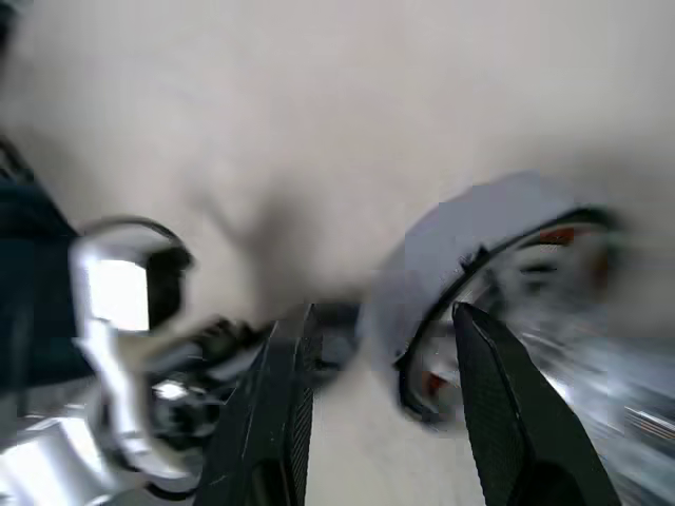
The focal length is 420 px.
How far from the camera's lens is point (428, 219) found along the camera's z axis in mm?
106

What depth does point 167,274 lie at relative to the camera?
206 mm

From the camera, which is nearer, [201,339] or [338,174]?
[201,339]

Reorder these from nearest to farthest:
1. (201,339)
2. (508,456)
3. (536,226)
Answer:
(508,456)
(536,226)
(201,339)

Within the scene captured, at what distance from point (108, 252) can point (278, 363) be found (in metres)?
0.16

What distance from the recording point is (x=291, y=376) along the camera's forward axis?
0.07 m

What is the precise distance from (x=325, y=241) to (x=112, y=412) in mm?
133

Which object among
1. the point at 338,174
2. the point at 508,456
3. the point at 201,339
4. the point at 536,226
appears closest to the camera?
the point at 508,456

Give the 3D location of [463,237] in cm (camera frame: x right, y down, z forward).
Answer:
(2.9, -0.3, 9.0)

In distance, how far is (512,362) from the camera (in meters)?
0.07

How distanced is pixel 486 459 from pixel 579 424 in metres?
0.02

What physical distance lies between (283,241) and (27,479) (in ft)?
0.56

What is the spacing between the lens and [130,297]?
190mm

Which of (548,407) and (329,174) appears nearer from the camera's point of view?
(548,407)

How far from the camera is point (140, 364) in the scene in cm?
18.4

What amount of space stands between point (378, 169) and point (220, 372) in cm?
12.4

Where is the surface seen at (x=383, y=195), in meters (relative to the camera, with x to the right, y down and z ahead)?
(0.026, -0.029, 0.213)

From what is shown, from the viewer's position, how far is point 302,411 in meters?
0.07

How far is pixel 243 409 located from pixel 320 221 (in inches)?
6.87

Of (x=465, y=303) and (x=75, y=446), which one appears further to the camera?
(x=75, y=446)

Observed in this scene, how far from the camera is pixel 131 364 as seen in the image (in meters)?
0.18

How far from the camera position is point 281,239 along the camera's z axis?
9.92 inches

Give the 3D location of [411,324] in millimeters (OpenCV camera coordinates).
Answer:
(19, 17, 96)
